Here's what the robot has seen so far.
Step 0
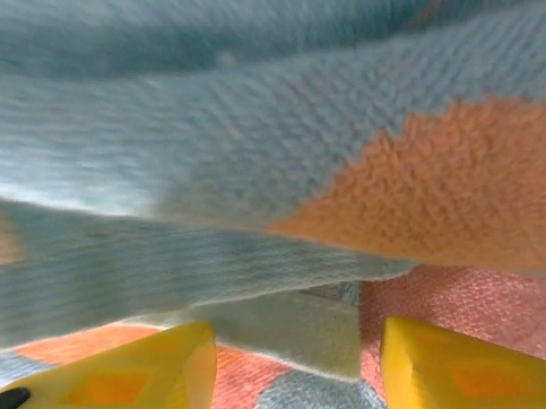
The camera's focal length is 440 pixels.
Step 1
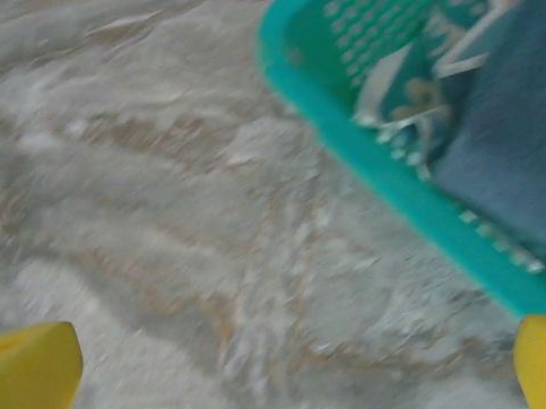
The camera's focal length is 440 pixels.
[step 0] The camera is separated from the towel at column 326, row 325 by 4 inches.
